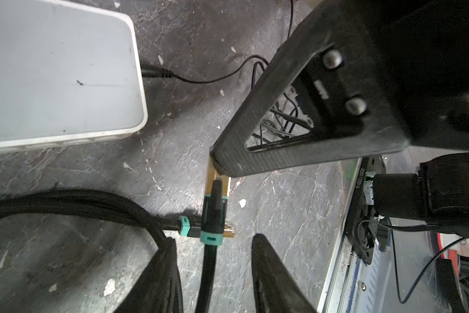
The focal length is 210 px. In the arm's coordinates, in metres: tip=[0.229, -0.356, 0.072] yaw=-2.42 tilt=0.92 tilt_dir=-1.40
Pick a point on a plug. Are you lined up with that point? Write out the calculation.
Plug: pixel (214, 213)
Going straight down, the gripper lands at: (207, 250)
Error right in the image ≈ 0.001 m
Error up in the image ≈ 0.016 m
Image right, in the arm's axes = (cos(yaw), sin(yaw)) = (cos(-2.42), sin(-2.42)) = (-0.751, -0.661)
Image up, in the arm's axes = (-sin(yaw), cos(yaw)) = (0.661, -0.751)
Move = error right · image right + error up · image up = 0.001 · (-0.751, -0.661) + 0.016 · (0.661, -0.751) = (0.010, -0.013) m
Target = tip + move = (0.229, -0.356) + (0.010, -0.013) = (0.239, -0.369) m
Distance to move = √(0.010² + (-0.013)²) = 0.016 m
Lined up (within 0.02 m)? 0.016 < 0.02, so yes
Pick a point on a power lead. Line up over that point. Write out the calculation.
Power lead: pixel (208, 80)
Going straight down, the gripper lands at: (207, 250)
Error right in the image ≈ 0.031 m
Error up in the image ≈ 0.118 m
Image right, in the arm's axes = (cos(yaw), sin(yaw)) = (cos(-2.42), sin(-2.42)) = (-0.751, -0.661)
Image up, in the arm's axes = (-sin(yaw), cos(yaw)) = (0.661, -0.751)
Move = error right · image right + error up · image up = 0.031 · (-0.751, -0.661) + 0.118 · (0.661, -0.751) = (0.055, -0.109) m
Target = tip + move = (0.229, -0.356) + (0.055, -0.109) = (0.284, -0.465) m
Distance to move = √(0.055² + (-0.109)²) = 0.122 m
Already lined up (within 0.02 m)? 0.122 ≥ 0.02, so no
